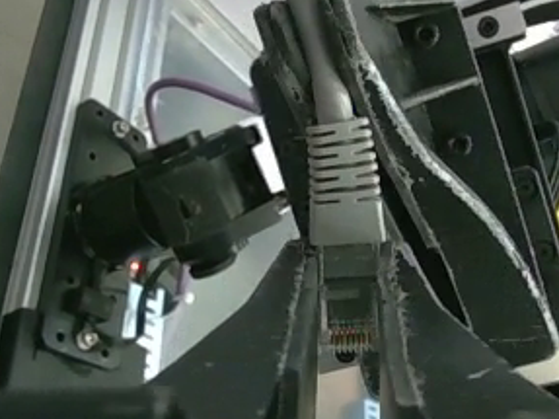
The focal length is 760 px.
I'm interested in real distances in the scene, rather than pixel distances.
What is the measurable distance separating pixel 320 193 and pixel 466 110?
0.071 m

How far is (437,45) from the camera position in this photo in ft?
0.619

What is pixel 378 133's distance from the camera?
0.144m

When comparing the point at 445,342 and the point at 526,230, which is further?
the point at 526,230

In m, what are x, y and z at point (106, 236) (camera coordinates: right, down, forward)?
(-0.118, 0.018, 0.538)

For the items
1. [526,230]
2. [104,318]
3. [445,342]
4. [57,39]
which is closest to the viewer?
[445,342]

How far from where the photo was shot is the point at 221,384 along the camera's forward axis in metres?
0.082

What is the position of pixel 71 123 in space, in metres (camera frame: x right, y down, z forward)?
(-0.156, -0.065, 0.584)

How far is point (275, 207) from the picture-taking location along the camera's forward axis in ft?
1.542

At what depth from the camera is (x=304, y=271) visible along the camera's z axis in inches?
4.92

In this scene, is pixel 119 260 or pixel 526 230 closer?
pixel 526 230

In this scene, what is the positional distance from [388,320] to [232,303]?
2.020 feet

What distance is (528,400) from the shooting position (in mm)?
76

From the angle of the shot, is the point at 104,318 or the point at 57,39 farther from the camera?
the point at 57,39

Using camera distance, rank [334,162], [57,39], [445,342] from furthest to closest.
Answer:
[57,39]
[334,162]
[445,342]

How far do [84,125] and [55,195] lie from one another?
0.068 m

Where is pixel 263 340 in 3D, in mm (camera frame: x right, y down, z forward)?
(-2, 16, 96)

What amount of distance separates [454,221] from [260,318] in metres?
0.081

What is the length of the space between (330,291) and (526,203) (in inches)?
3.63

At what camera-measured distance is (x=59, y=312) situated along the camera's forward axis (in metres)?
0.519

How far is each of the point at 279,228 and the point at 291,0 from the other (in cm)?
68.8

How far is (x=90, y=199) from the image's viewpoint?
545mm

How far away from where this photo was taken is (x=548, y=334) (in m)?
0.194
